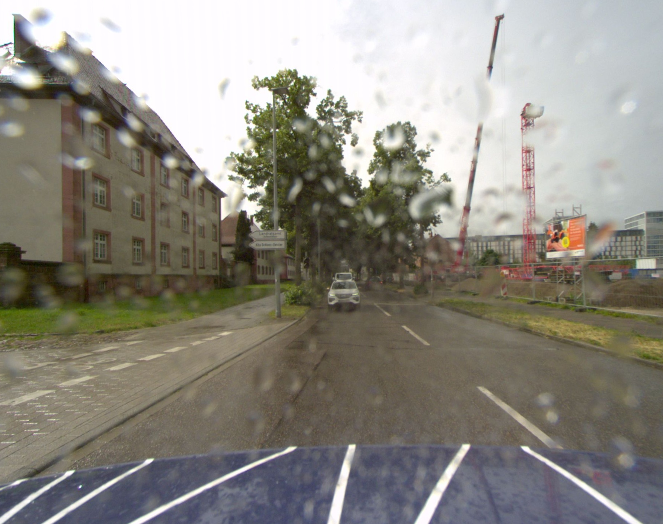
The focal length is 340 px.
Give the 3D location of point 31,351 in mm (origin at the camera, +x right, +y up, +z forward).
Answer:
(-7072, -2152, 8414)

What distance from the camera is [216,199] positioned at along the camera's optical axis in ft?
135

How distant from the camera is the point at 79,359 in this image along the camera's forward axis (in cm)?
746

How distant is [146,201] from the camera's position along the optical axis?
2645 cm

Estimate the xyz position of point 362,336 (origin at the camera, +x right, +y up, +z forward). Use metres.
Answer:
(0.92, -2.13, 9.51)

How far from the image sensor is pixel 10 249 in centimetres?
1559

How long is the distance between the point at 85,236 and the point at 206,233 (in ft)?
56.5

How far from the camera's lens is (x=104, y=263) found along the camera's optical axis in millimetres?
21534

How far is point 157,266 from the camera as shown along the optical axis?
27671 millimetres

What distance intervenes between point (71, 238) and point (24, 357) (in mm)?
13961

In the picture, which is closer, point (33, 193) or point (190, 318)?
point (190, 318)

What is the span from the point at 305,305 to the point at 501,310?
381 inches

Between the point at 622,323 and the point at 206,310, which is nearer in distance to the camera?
the point at 622,323

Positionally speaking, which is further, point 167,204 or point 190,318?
point 167,204

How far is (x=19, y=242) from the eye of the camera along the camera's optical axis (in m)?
19.4

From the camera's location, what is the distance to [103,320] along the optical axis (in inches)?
480

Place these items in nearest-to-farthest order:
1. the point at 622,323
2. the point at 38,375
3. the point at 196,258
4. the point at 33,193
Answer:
1. the point at 38,375
2. the point at 622,323
3. the point at 33,193
4. the point at 196,258

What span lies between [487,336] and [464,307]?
700 centimetres

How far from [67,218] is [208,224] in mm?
18792

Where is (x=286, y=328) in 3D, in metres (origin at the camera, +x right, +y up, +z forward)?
(-1.42, -2.15, 10.94)

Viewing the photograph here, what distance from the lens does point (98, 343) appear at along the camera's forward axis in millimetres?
9290

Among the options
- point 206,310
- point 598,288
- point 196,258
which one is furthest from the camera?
point 598,288

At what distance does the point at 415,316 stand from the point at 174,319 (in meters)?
9.31
